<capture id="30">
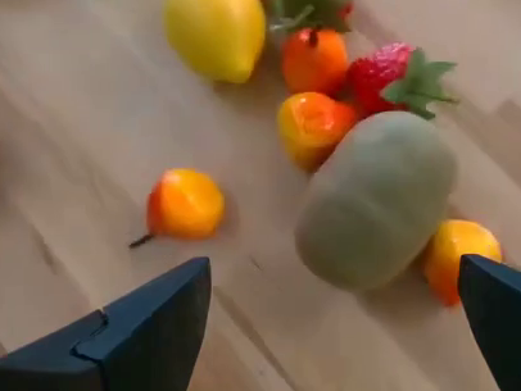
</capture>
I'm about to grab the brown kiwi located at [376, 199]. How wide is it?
about 0.048 m
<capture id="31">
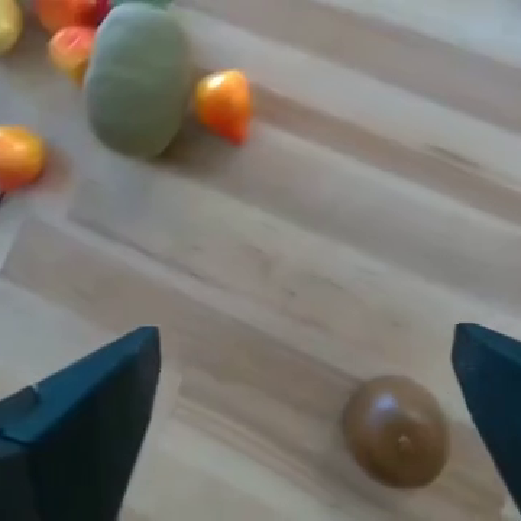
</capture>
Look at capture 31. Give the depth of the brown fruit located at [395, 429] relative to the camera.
about 0.203 m
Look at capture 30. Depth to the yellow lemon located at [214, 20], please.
about 0.169 m
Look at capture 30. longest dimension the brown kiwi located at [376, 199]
about 0.071 m
